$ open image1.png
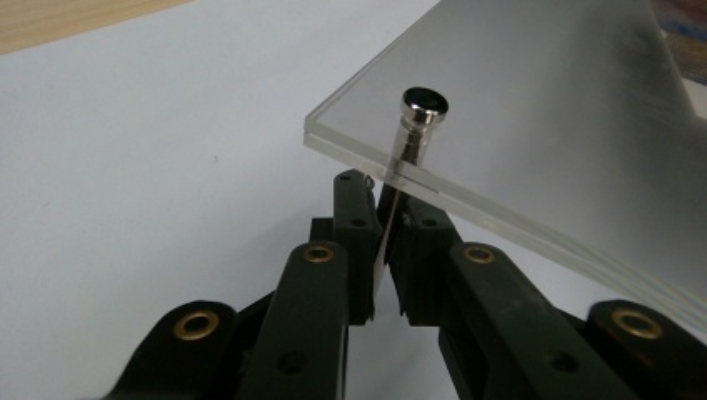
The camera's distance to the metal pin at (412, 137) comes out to 0.087 metres.
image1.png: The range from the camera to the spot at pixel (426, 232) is 0.079 metres.
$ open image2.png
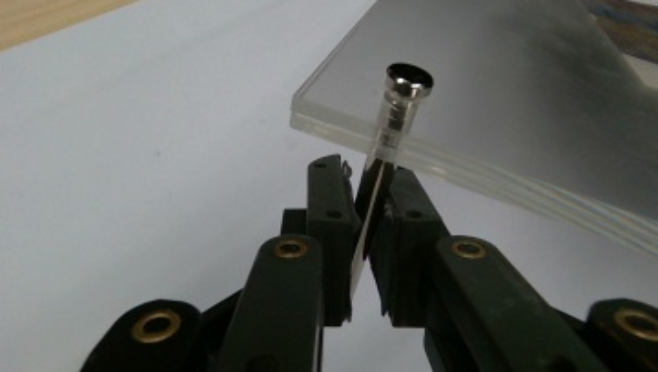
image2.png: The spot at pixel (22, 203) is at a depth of 0.173 metres.
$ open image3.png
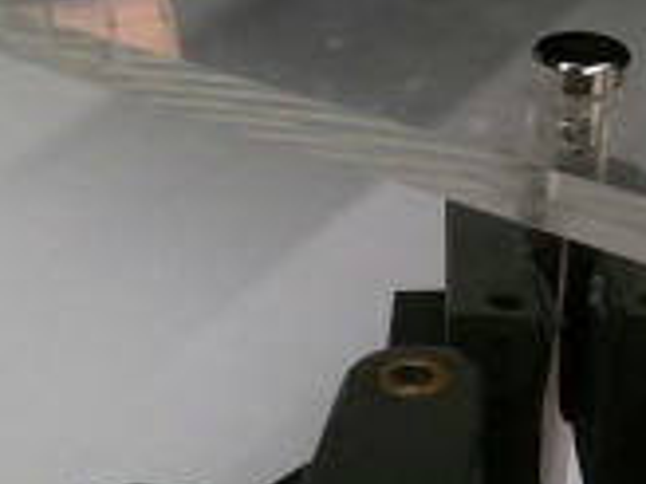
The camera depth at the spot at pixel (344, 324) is 0.182 metres.
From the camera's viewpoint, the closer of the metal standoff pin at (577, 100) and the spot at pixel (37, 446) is the metal standoff pin at (577, 100).
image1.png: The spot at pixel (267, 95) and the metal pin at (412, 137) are 0.101 metres apart.
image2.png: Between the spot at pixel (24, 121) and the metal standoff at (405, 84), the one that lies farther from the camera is the spot at pixel (24, 121).
